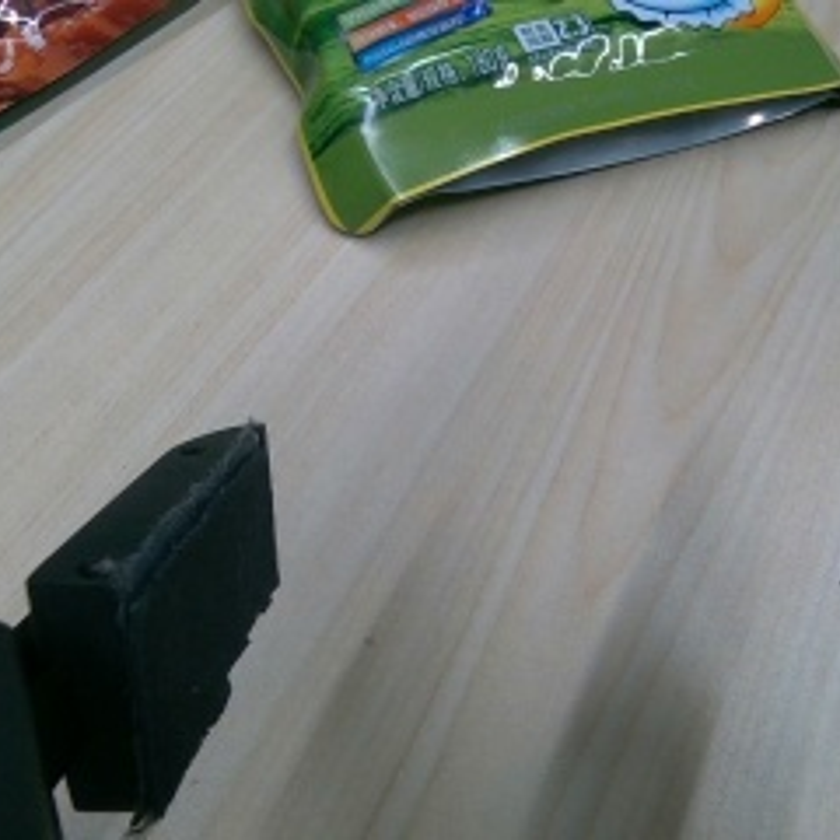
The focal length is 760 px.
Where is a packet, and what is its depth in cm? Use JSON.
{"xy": [467, 96], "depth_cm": 16.3}
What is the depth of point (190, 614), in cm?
7.2
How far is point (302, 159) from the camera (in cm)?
17.8
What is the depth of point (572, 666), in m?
0.126
